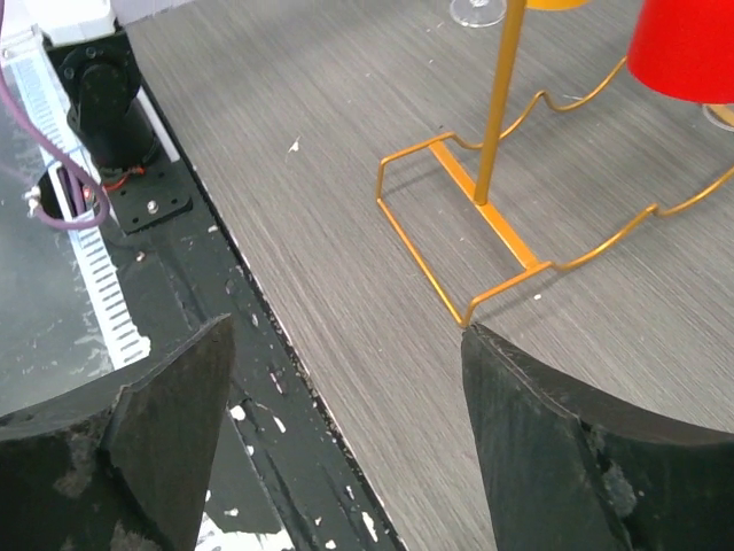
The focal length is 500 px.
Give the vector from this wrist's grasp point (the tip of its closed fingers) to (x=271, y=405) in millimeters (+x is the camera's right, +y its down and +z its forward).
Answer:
(-66, 82, 225)

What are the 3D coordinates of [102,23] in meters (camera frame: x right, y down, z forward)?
(-0.205, -0.195, 0.375)

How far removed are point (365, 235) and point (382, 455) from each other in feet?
0.621

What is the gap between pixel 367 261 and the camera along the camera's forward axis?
43.4cm

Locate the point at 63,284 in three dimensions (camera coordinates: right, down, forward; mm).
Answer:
(-275, 8, 439)

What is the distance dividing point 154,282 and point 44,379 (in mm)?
115

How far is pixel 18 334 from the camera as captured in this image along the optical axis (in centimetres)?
41.5

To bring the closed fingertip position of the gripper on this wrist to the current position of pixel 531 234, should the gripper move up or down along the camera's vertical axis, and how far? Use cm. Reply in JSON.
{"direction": "up", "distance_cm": 5.3}

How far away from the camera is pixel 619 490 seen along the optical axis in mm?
63

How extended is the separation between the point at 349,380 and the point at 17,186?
408mm

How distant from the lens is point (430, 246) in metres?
0.437

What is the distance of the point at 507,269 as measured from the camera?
42.1cm

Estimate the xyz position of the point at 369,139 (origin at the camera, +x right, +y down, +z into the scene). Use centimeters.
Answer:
(0.2, -13.8, 50.6)

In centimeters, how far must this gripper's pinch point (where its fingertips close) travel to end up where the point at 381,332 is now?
25.3

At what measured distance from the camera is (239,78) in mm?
568

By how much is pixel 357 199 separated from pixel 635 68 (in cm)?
25.4

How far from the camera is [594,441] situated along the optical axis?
0.228 ft

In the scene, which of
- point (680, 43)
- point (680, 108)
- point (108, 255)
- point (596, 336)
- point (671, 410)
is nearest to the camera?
point (680, 43)

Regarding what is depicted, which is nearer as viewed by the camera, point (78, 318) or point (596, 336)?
point (596, 336)

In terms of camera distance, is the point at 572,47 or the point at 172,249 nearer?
the point at 172,249

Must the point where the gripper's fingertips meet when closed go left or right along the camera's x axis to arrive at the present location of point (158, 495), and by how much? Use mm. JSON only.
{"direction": "left", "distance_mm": 33}

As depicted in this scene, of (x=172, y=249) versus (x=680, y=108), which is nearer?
(x=172, y=249)

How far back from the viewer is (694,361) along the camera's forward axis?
14.68 inches

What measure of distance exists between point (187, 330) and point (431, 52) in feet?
1.334

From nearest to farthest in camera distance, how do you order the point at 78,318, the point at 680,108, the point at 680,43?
1. the point at 680,43
2. the point at 78,318
3. the point at 680,108

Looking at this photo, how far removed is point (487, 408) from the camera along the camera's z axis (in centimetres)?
12.1

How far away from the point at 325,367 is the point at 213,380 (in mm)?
261
